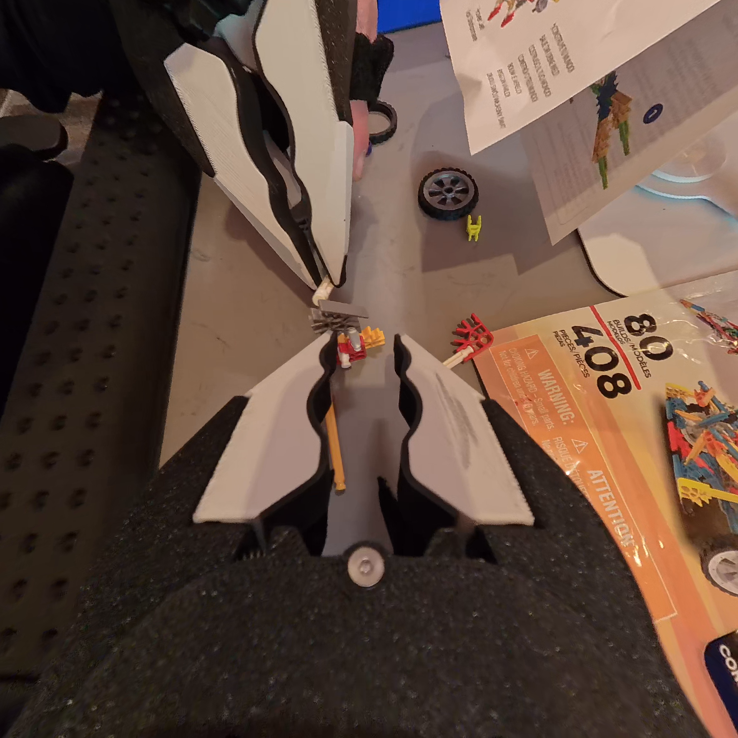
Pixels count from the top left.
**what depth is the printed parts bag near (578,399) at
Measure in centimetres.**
17.8 cm

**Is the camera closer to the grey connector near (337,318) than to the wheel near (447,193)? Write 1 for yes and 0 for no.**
1

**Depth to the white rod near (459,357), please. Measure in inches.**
7.7 in

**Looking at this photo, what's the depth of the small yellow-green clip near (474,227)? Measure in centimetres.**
22.6 cm

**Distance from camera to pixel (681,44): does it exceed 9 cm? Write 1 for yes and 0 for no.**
1

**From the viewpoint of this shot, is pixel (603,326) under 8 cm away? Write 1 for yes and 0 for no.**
0

